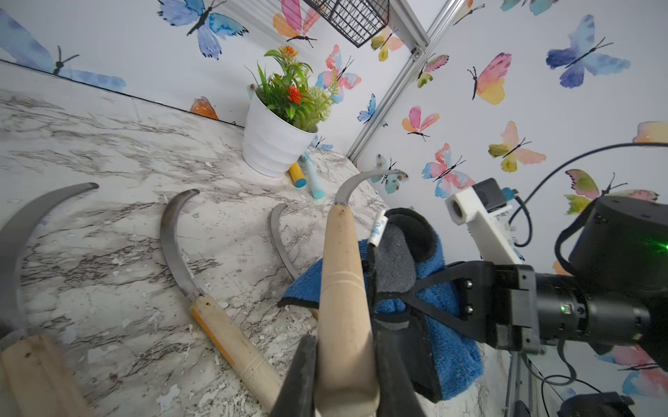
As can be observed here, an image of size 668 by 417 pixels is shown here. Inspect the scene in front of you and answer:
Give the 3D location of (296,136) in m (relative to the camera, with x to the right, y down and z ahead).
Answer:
(-0.069, -0.121, 0.401)

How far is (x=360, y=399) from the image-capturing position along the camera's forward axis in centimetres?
7.1

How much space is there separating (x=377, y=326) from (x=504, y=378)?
1.457 ft

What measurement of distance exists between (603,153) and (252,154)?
0.711 meters

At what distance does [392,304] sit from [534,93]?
24.85 inches

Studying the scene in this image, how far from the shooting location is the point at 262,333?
0.833ft

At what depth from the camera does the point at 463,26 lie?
63.7cm

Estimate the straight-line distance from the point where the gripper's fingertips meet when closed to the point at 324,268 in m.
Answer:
0.035

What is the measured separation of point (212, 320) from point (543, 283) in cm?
29.6

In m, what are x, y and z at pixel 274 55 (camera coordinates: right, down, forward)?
(-0.102, -0.241, 0.382)

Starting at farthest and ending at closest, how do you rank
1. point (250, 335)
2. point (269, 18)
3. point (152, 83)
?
point (269, 18), point (152, 83), point (250, 335)

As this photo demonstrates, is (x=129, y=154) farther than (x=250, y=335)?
Yes

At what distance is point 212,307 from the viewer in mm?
222

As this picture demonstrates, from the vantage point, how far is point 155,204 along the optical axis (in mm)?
282

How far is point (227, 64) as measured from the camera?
47.3 cm

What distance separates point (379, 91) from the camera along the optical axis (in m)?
0.747

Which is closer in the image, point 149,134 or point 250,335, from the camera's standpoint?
point 250,335

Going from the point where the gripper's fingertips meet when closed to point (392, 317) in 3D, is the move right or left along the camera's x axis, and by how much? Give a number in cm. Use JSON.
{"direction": "right", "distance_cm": 5.0}

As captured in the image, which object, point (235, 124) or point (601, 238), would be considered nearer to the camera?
point (601, 238)

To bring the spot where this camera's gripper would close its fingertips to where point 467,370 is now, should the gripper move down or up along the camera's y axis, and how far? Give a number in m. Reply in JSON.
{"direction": "down", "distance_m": 0.073}

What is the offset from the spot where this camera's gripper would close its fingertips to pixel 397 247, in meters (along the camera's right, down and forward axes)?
(0.053, -0.021, 0.115)

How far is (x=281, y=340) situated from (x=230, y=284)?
0.083 meters

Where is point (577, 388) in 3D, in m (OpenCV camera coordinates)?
(0.542, 0.372, 0.528)

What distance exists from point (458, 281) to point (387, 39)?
0.654 m

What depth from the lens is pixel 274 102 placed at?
0.390 metres

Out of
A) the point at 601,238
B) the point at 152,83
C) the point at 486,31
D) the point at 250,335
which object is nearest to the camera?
the point at 601,238

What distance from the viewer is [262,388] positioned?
0.661 ft
